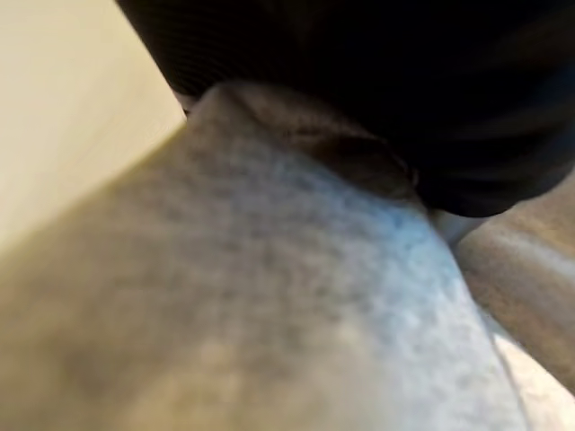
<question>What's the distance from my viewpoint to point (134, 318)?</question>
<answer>71 mm.</answer>
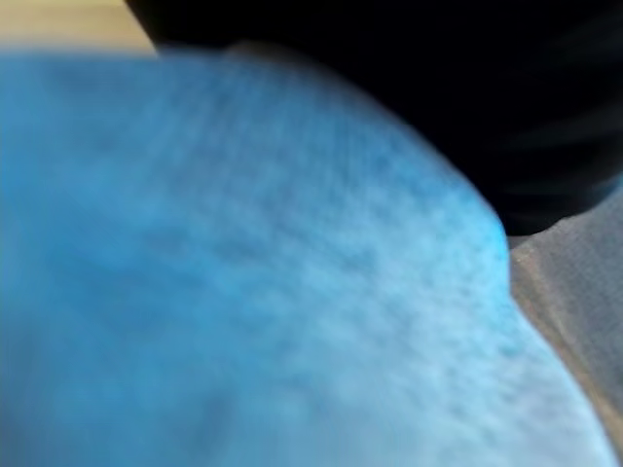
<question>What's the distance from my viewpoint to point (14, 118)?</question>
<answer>54 mm.</answer>
